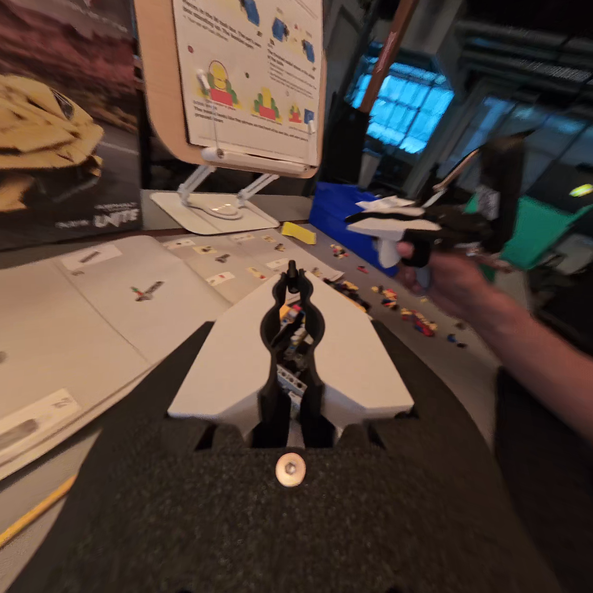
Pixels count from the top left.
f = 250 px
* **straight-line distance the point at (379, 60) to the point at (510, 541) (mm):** 5103
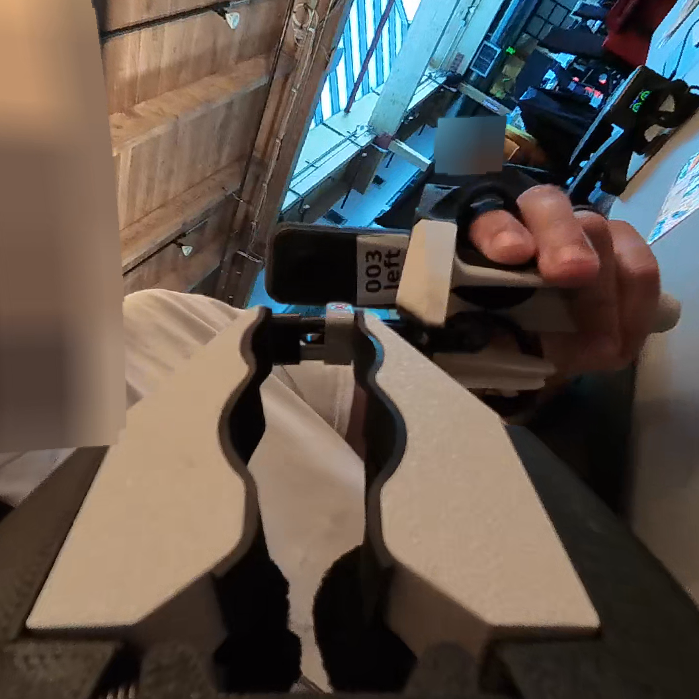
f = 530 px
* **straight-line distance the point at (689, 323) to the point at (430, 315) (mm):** 269
